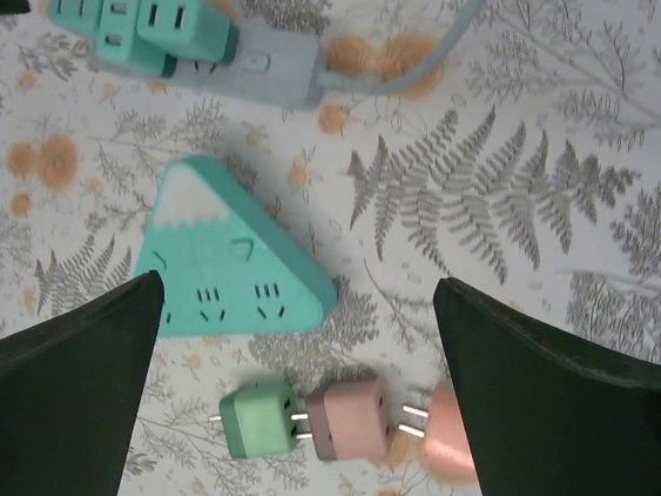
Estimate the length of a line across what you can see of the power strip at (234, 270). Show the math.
Physical size: about 10.0 cm
Edges: (231, 176), (237, 332)
Size in pixels = sqrt((237 - 231)^2 + (332 - 176)^2) = 156 px
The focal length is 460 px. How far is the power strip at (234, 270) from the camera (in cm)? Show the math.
Depth = focal length * physical size / size in pixels = 460 * 10.0 / 156 = 29.5 cm
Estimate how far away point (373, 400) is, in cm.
27.3
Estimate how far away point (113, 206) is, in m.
0.36
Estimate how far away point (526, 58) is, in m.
0.26
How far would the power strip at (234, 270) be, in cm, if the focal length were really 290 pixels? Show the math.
Depth = focal length * physical size / size in pixels = 290 * 10.0 / 156 = 18.6 cm
